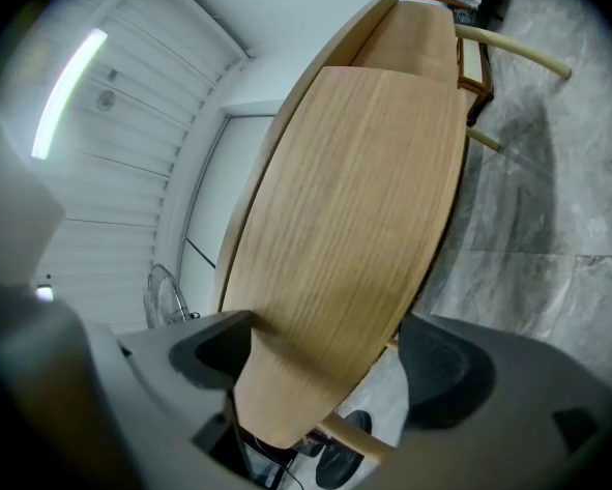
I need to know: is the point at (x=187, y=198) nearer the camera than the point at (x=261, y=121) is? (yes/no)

no

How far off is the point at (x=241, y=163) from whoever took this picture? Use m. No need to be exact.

1.5 metres

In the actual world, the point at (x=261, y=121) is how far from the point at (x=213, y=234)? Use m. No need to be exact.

1.4 metres

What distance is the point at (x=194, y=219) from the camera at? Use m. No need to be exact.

1.9 metres

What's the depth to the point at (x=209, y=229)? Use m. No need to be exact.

1.7 metres

